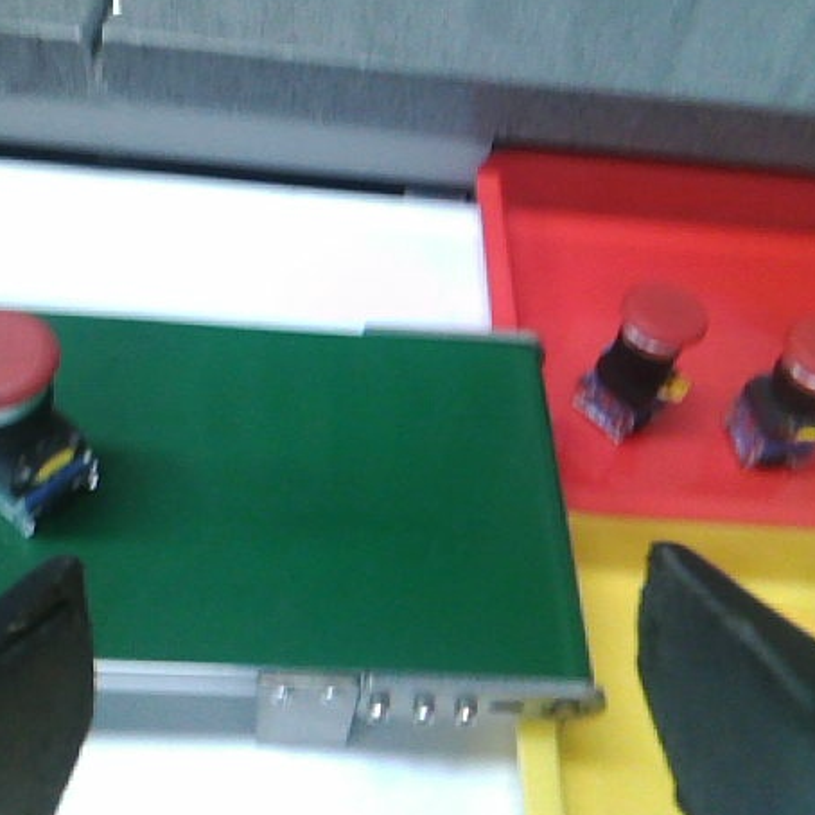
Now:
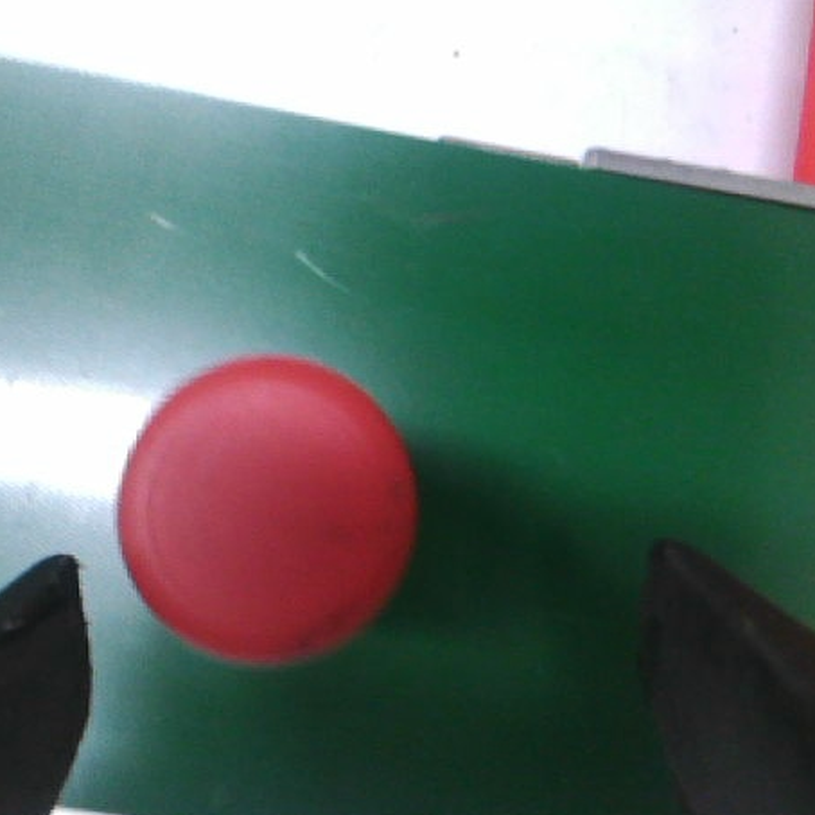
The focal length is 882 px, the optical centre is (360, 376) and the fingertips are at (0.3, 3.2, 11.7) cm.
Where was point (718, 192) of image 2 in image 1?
[433, 339]
